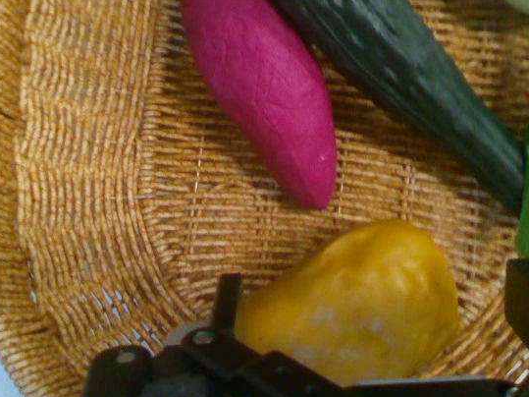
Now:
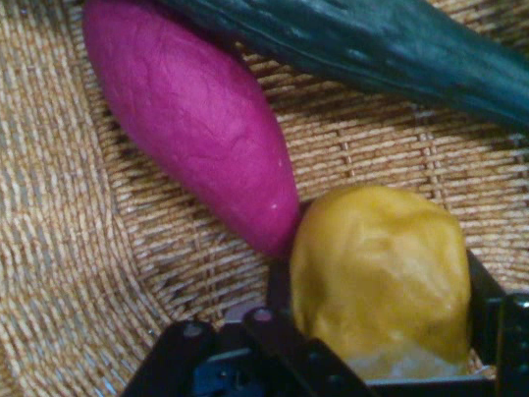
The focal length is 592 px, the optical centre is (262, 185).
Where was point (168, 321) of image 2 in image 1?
[146, 240]
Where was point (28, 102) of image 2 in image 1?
[106, 20]
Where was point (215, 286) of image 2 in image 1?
[197, 225]
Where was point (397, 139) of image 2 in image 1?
[388, 162]
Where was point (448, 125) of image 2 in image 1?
[430, 166]
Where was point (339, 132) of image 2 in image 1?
[344, 140]
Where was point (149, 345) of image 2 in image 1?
[122, 254]
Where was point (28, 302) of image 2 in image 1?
[45, 173]
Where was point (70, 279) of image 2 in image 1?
[80, 173]
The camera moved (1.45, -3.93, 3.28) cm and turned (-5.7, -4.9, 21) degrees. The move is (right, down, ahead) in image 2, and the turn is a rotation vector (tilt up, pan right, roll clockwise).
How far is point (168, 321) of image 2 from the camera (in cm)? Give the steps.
Match in image 1: (146, 240)
Lens distortion: small
Without the rotation = (146, 240) rotated by (5.7, 4.9, -21) degrees = (214, 210)
Shift in y = 210 - 321 = -111 px
Pixels from centre = 210 - 185 = 25 px
Depth = (focal length * move down - pixels from centre * move ahead) / shift = (592 * (-3.93) - 25 * 3.28) / (-111) = (-2326.56 - 82) / (-111) = -2408.56 / (-111) = 21.7 cm
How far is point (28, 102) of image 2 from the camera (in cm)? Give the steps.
Match in image 1: (106, 20)
Lens distortion: small
Without the rotation = (106, 20) rotated by (5.7, 4.9, -21) degrees = (95, 20)
Shift in y = 20 - 102 = -82 px
Pixels from centre = 20 - 185 = -165 px
Depth = (focal length * move down - pixels from centre * move ahead) / shift = (592 * (-3.93) - (-165) * 3.28) / (-82) = (-2326.56 - (-541.2)) / (-82) = -1785.36 / (-82) = 21.8 cm
